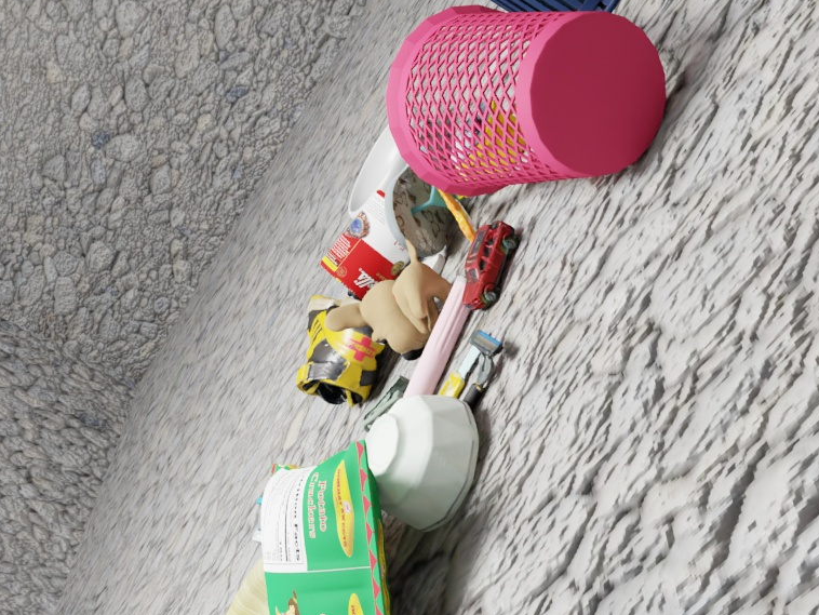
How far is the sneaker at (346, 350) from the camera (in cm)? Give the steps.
Edge pixels: (351, 299), (334, 404)
Actual span across the line of sight ~ 12.8 cm
Span in the image = sqrt((351 - 334)**2 + (404 - 299)**2) = 106 px
Focal length ~ 990 px
Distance = focal length * actual span / span in the image = 990 * 12.8 / 106 = 119.5 cm
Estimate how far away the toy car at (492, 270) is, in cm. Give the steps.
Edge pixels: (502, 221), (470, 309)
Actual span across the line of sight ~ 9.0 cm
Span in the image = sqrt((502 - 470)**2 + (309 - 221)**2) = 94 px
Distance = focal length * actual span / span in the image = 990 * 9.0 / 94 = 94.8 cm
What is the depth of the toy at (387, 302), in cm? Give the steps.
Edge pixels: (327, 328), (413, 245)
Actual span across the line of sight ~ 12.5 cm
Span in the image = sqrt((413 - 327)**2 + (328 - 245)**2) = 120 px
Distance = focal length * actual span / span in the image = 990 * 12.5 / 120 = 103.1 cm
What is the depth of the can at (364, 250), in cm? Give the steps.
Edge pixels: (390, 202), (324, 270)
Actual span across the line of sight ~ 11.5 cm
Span in the image = sqrt((390 - 324)**2 + (270 - 202)**2) = 95 px
Distance = focal length * actual span / span in the image = 990 * 11.5 / 95 = 119.8 cm
